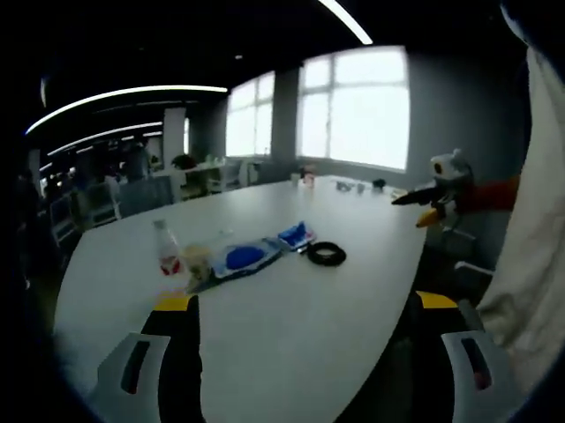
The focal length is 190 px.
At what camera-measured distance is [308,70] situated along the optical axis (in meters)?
2.342

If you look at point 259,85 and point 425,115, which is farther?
point 259,85

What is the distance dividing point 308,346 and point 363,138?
95.98 inches

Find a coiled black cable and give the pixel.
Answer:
(326, 254)

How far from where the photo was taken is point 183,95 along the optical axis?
351.9cm

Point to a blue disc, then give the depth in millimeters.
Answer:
(240, 257), 472 millimeters

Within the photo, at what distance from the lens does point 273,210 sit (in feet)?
2.936

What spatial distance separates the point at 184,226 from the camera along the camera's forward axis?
0.669 metres

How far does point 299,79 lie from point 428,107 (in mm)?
2018

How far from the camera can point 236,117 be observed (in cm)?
373.7

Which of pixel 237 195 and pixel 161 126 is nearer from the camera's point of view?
pixel 237 195

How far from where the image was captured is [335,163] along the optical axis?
8.307 ft

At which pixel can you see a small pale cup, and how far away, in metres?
(196,261), 0.351 metres

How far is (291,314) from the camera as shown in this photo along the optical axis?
32.5 centimetres

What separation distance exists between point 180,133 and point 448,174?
606.2cm

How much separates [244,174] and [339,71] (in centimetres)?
225.0

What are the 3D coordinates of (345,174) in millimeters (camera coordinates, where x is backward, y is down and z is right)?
(-2478, -585, 625)

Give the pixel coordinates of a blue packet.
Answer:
(297, 235)

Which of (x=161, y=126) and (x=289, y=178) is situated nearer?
(x=289, y=178)

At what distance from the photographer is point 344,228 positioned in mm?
716

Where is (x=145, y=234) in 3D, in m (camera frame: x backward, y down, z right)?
(-0.561, 0.070, -0.622)

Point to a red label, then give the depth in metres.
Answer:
[171,265], 0.298 metres
